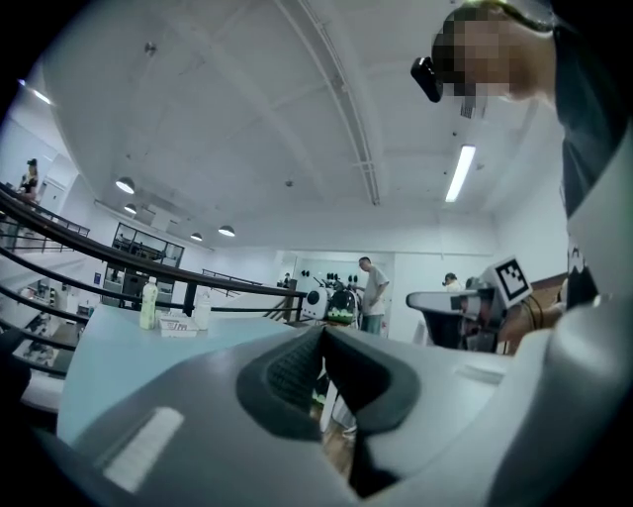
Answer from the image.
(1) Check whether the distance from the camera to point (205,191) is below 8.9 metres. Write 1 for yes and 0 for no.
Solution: 1
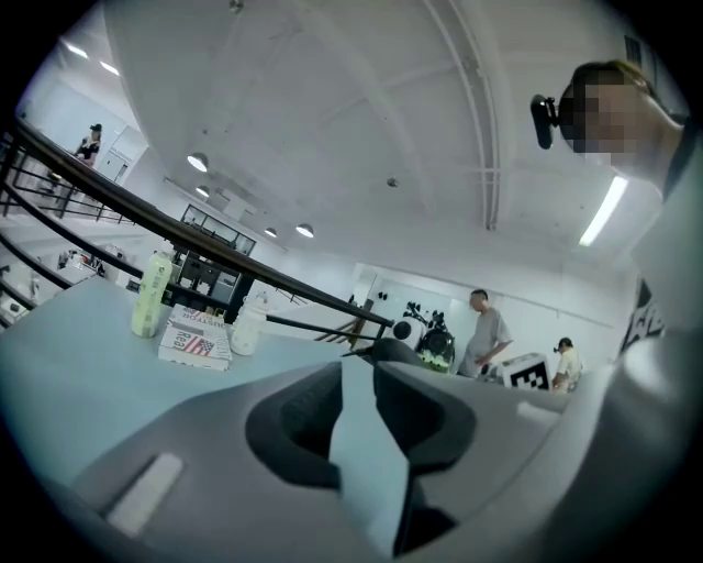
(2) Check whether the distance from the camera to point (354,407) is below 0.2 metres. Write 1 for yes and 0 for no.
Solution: 0
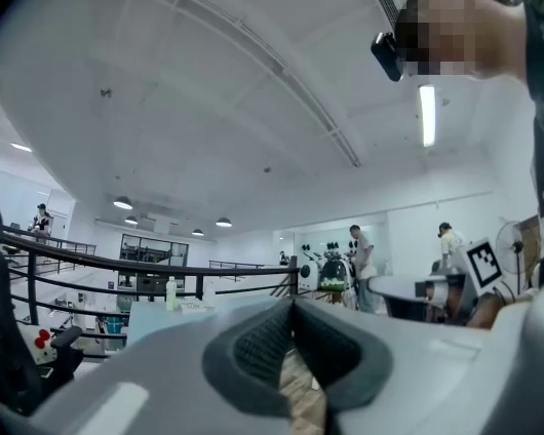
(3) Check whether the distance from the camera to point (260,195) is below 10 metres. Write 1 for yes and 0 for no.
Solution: 1
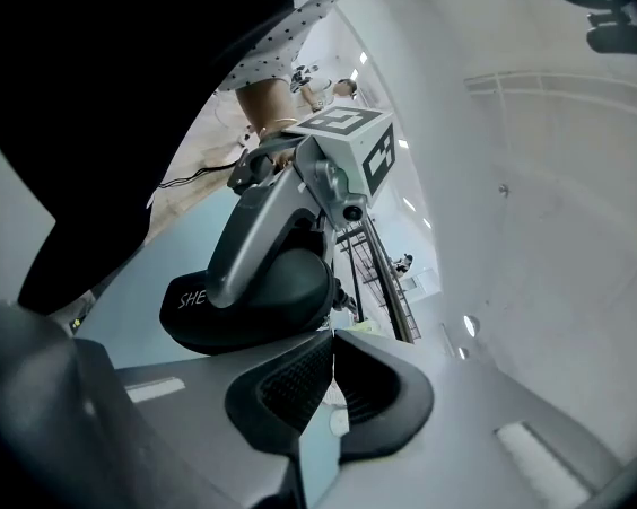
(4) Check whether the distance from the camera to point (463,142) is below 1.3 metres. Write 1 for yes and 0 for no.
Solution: 0
